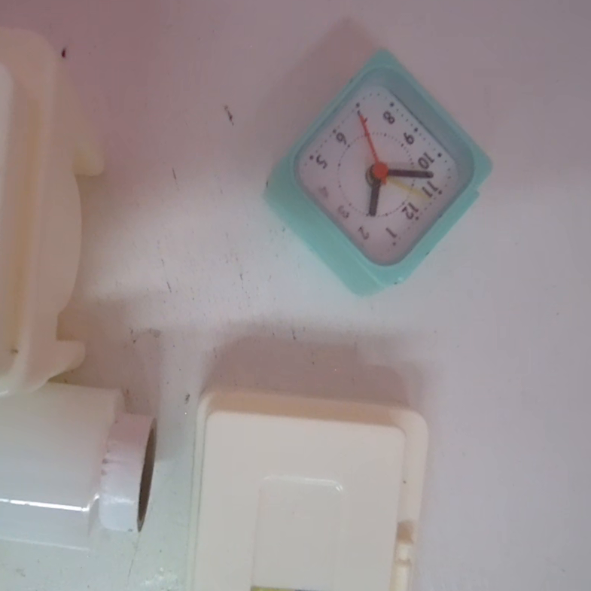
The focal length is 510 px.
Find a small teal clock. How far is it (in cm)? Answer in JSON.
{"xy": [384, 172], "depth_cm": 18.5}
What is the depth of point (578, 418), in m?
0.224
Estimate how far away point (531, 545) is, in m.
0.226
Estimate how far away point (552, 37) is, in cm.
21.8
